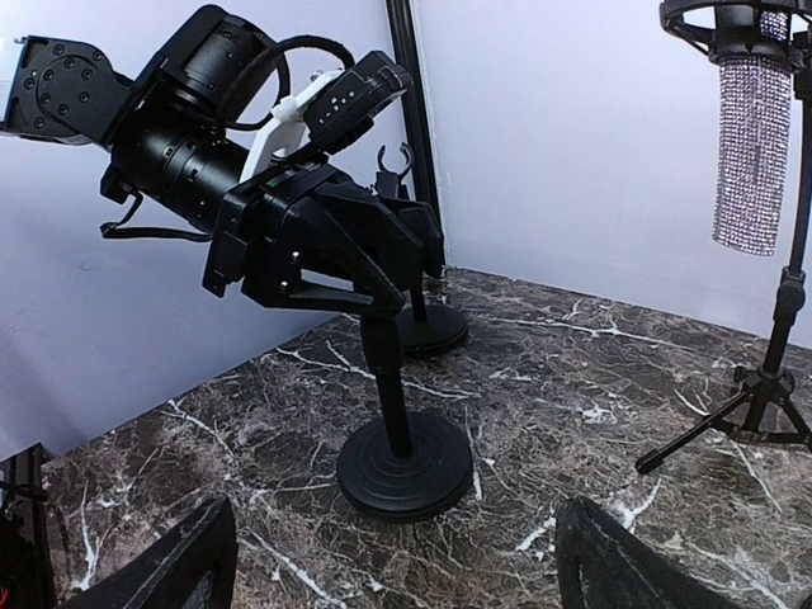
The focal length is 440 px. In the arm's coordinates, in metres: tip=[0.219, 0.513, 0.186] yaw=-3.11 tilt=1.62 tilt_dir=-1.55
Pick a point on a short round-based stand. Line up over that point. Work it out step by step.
Short round-based stand: pixel (433, 330)
Going straight down, the gripper lands: below the image
Gap right in the image ≈ 0.025 m
Gap up in the image ≈ 0.402 m
Image right, in the arm's axes = (cos(yaw), sin(yaw)) = (cos(-3.11), sin(-3.11)) = (-1.000, -0.032)
Image up, in the arm's axes = (-sin(yaw), cos(yaw)) = (0.032, -1.000)
Move = gap right * image right + gap up * image up = 0.025 * (-1.000, -0.032) + 0.402 * (0.032, -1.000) = (-0.012, -0.403) m
Target = tip + move = (0.219, 0.513) + (-0.012, -0.403) = (0.207, 0.110) m
Distance to move = sqrt((-0.012)^2 + (-0.403)^2) = 0.403 m
Lined up already (within 0.02 m)? 0.403 >= 0.02, so no
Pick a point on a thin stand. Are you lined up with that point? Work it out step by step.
Thin stand: pixel (768, 386)
Going straight down, the gripper lands: below the image
Gap right in the image ≈ 0.267 m
Gap up in the image ≈ 0.130 m
Image right, in the arm's axes = (cos(yaw), sin(yaw)) = (cos(-3.11), sin(-3.11)) = (-1.000, -0.032)
Image up, in the arm's axes = (-sin(yaw), cos(yaw)) = (0.032, -1.000)
Move = gap right * image right + gap up * image up = 0.267 * (-1.000, -0.032) + 0.130 * (0.032, -1.000) = (-0.263, -0.139) m
Target = tip + move = (0.219, 0.513) + (-0.263, -0.139) = (-0.044, 0.374) m
Distance to move = sqrt((-0.263)^2 + (-0.139)^2) = 0.297 m
Lined up (within 0.02 m)? 0.297 >= 0.02, so no
